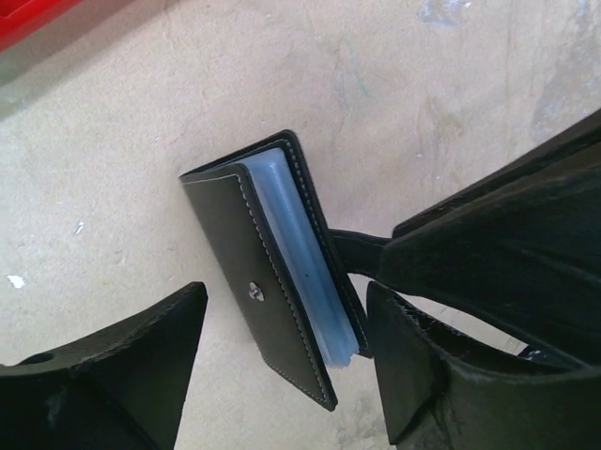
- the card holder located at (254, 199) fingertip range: 0.04 m.
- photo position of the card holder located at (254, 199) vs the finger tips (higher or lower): Higher.
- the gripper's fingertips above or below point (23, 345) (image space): Above.
